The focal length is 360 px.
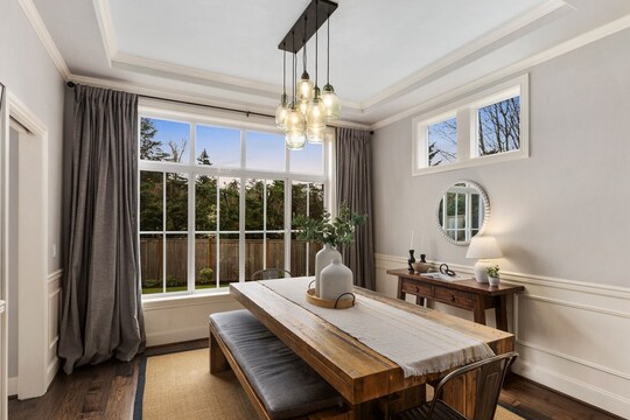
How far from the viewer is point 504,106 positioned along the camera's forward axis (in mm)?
3269

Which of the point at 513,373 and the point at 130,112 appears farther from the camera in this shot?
the point at 130,112

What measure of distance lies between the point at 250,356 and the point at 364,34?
8.33 feet

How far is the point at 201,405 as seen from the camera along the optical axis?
2551 millimetres

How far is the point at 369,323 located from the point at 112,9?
2.75 metres

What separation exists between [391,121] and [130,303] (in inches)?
142

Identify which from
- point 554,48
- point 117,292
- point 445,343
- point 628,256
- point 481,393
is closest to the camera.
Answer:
point 481,393

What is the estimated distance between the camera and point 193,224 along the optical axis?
13.3 feet

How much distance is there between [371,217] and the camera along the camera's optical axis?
4874mm

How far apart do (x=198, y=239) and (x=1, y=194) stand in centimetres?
213

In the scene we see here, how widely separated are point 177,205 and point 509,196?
3.36m

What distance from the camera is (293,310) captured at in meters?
2.26

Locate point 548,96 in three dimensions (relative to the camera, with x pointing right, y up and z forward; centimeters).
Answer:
(190, 92, 282)

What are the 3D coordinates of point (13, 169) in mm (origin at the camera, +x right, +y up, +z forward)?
(-2272, 300, 2833)

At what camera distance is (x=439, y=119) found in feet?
13.0

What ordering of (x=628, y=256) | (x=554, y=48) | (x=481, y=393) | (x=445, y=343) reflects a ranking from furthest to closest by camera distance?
(x=554, y=48)
(x=628, y=256)
(x=445, y=343)
(x=481, y=393)

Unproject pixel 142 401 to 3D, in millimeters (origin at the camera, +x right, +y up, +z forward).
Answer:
(-1251, -1404, 2624)

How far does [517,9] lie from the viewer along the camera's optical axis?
2.49m

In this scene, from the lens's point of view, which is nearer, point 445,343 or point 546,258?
point 445,343

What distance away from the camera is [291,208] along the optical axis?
4.56 metres

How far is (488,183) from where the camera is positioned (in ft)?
10.8

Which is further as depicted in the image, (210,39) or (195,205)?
(195,205)

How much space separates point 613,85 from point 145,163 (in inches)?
164
